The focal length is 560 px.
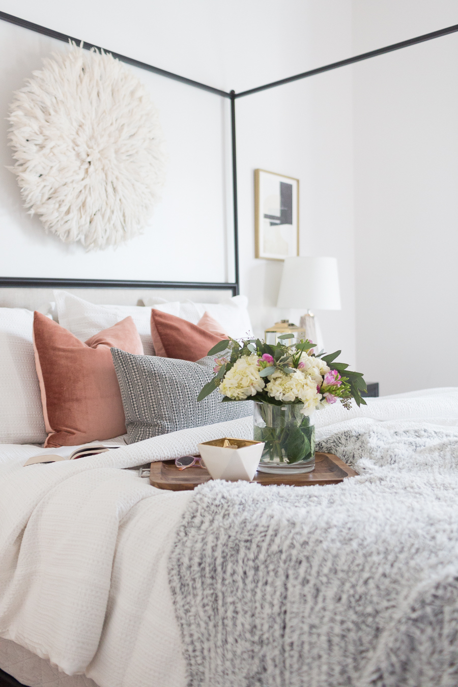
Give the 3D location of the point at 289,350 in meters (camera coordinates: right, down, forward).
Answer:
(0.14, 0.02, 1.27)

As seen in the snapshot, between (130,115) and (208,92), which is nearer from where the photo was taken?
(130,115)

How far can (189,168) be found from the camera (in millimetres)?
2828

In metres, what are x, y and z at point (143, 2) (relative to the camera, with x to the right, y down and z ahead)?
(-0.39, -1.58, 2.57)

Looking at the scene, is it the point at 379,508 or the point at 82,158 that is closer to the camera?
the point at 379,508

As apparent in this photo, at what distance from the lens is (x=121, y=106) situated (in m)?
2.31

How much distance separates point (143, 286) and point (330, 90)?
2.19 m

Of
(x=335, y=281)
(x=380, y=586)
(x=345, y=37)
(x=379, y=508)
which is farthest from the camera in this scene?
(x=345, y=37)

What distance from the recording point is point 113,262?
2.47 metres

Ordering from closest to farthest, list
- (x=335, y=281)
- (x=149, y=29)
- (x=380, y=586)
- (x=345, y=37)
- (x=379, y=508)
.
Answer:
(x=380, y=586), (x=379, y=508), (x=149, y=29), (x=335, y=281), (x=345, y=37)

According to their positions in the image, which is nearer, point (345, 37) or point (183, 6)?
point (183, 6)

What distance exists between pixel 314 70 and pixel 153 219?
1.01 metres

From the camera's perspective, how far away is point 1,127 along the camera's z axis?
2064mm

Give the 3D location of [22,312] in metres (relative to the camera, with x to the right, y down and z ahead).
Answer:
(-0.70, -0.10, 1.88)

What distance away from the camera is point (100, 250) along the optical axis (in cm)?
239

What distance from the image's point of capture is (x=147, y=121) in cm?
243

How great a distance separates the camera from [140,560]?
1.00 meters

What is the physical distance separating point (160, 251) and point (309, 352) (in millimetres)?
1556

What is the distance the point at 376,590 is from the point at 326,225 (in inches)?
128

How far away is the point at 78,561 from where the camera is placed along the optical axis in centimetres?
105

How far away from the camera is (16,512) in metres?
1.19

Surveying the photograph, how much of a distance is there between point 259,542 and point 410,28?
3.80 meters

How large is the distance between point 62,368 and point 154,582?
841 millimetres
